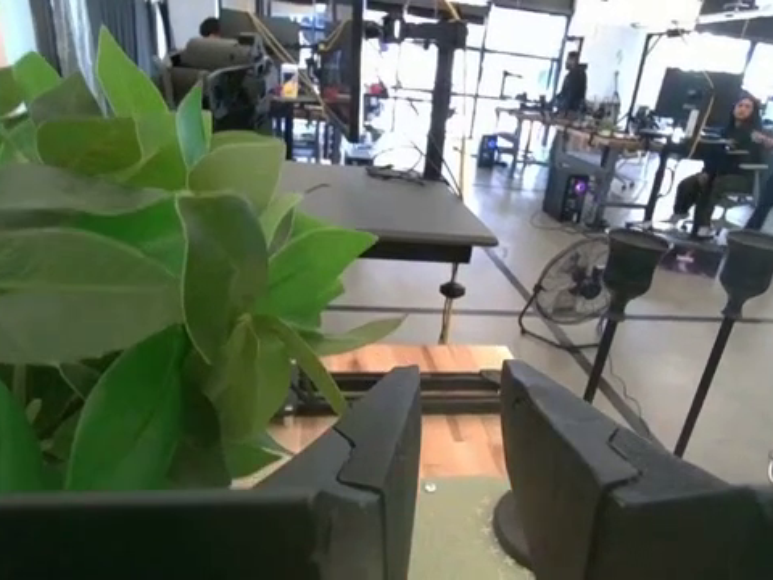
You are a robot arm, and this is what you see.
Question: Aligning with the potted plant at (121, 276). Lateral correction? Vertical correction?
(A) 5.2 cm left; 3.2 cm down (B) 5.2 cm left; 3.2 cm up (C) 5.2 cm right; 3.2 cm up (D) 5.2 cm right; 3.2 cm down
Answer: B

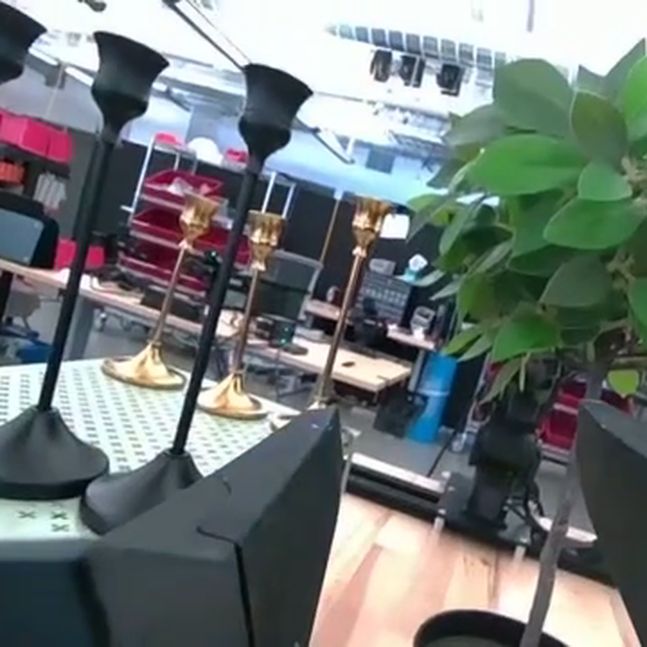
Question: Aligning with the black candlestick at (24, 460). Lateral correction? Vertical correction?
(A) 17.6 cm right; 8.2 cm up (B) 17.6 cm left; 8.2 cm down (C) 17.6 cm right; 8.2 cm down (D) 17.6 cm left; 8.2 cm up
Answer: B

